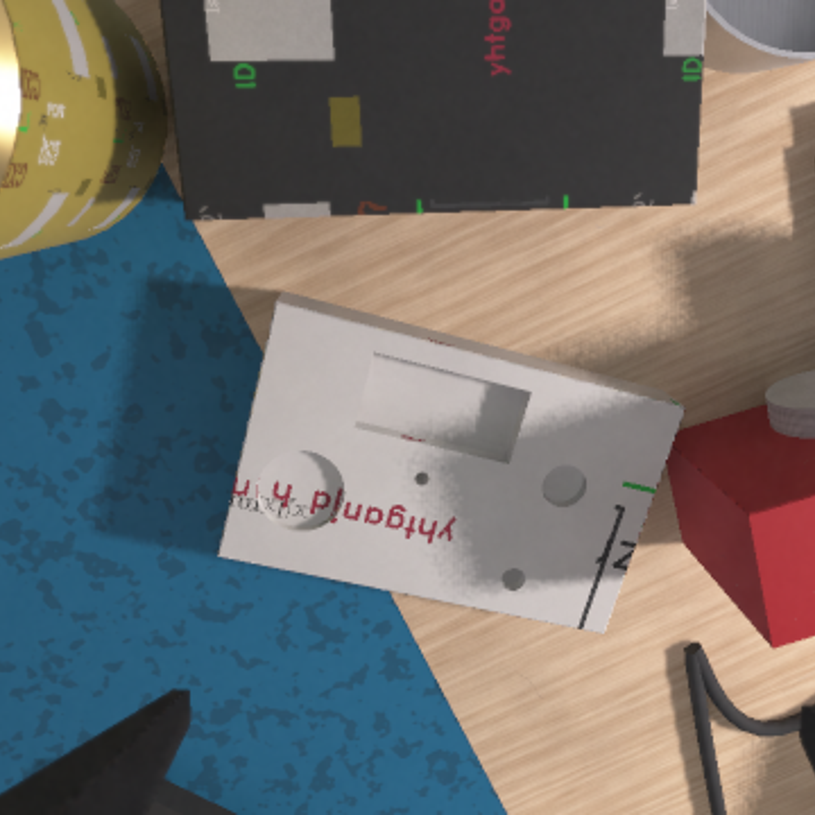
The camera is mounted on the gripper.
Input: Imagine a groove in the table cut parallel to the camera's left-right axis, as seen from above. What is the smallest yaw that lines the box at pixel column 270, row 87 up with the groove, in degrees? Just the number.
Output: 3
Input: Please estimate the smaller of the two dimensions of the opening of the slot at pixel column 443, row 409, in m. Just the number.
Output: 0.023
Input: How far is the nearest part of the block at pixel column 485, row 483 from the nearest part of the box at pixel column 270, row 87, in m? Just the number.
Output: 0.024
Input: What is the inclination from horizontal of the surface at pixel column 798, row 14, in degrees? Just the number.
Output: 0
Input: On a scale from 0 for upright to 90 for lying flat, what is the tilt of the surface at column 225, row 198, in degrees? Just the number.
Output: 90
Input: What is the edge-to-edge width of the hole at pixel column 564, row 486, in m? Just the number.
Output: 0.014
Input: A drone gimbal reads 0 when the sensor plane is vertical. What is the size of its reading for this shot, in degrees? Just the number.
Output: 74
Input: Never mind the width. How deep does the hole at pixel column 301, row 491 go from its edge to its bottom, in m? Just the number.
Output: 0.003
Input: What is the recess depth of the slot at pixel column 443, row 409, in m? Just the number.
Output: 0.007
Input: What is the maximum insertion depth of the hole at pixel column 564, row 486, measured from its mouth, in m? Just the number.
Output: 0.004
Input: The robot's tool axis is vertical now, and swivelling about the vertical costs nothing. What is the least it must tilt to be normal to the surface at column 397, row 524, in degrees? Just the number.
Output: 0
